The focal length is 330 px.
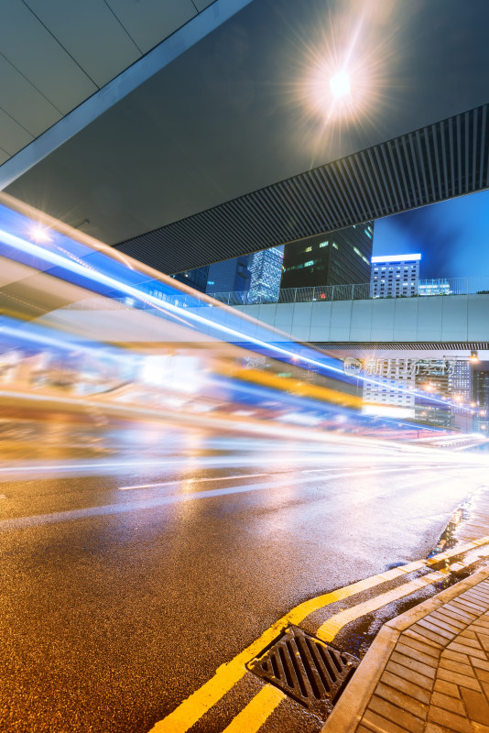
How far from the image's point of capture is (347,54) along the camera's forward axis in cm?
640

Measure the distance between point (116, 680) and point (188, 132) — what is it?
9661mm

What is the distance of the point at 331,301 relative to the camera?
24.0 meters

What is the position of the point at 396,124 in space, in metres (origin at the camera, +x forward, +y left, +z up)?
(7.60, -3.46, 5.50)

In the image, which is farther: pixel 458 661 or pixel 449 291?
pixel 449 291

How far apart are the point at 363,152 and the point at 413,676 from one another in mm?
10238

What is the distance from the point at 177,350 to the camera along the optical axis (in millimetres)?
30359

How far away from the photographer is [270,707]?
6.61 ft

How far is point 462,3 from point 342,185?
4.94 m

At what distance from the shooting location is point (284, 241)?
1443 cm

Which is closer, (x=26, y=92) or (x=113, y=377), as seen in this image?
(x=26, y=92)

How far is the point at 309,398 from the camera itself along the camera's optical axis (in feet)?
105

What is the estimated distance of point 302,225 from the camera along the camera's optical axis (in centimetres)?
1274

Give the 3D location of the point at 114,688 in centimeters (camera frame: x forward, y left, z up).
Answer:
(204, 80, -197)

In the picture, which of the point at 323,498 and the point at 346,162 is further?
the point at 346,162

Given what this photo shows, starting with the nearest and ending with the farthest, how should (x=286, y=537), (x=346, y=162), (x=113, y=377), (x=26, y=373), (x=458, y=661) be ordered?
(x=458, y=661) < (x=286, y=537) < (x=346, y=162) < (x=26, y=373) < (x=113, y=377)

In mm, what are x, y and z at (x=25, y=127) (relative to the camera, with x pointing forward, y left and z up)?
(7199, 4717, 5130)

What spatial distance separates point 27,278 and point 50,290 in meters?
2.86

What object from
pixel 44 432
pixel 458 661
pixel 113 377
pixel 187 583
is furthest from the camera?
pixel 113 377

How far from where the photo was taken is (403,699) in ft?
6.63

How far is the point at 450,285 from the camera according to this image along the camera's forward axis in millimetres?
20375

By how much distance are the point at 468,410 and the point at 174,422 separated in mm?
59881

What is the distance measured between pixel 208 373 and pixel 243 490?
25250mm
